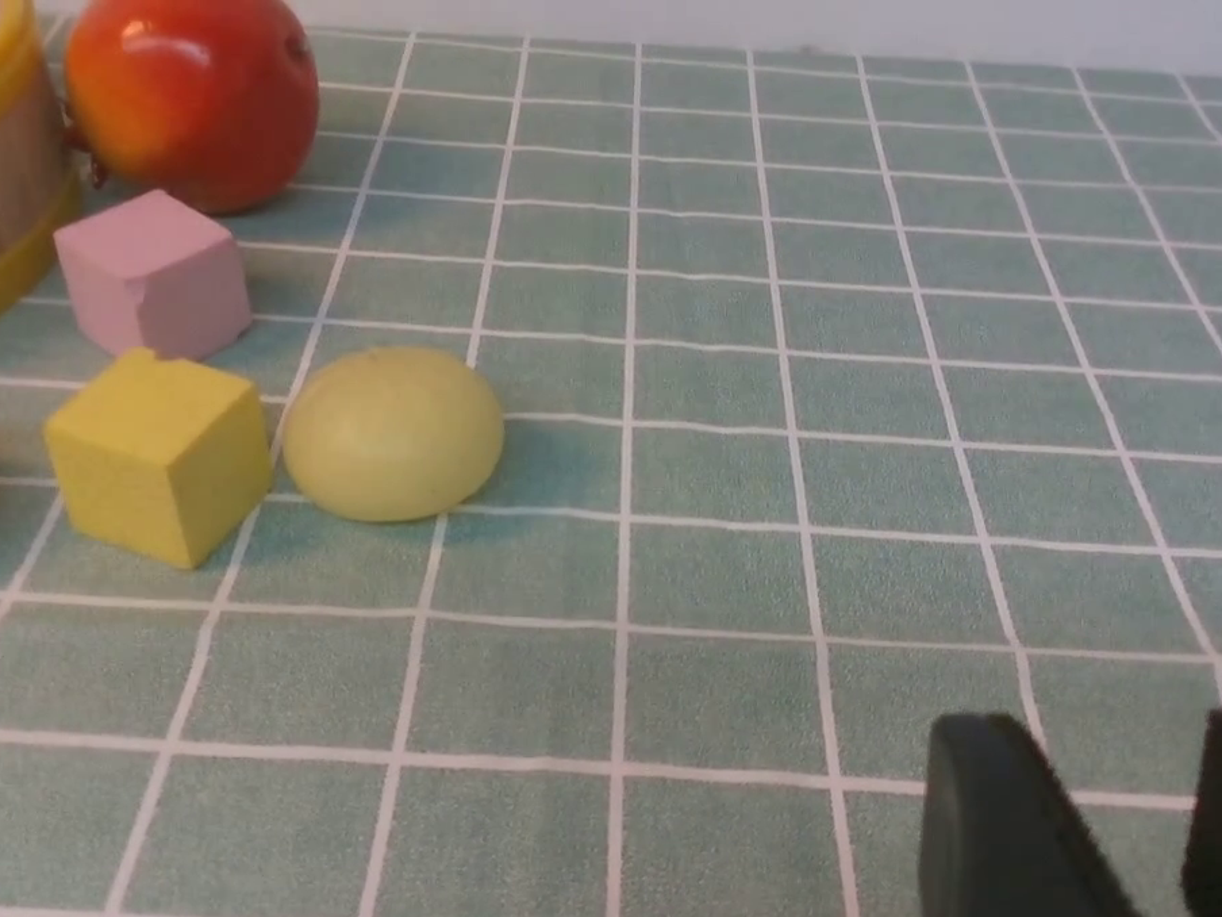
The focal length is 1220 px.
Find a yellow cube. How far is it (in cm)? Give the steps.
Position in the image: (157, 437)
Edge pixels: (51, 417), (267, 492)
Span in the image = sqrt((267 - 51)**2 + (492 - 417)**2) = 229 px
True span ~ 5.4 cm
Depth = focal length * true span / span in the image = 1220 * 5.4 / 229 = 28.8 cm
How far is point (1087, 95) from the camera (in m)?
0.553
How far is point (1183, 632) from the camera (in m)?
0.311
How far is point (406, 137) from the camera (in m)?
0.483
